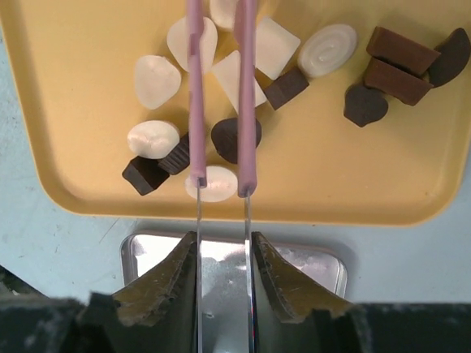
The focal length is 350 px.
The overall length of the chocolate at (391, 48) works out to 37 millimeters.
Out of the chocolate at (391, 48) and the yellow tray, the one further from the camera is the yellow tray.
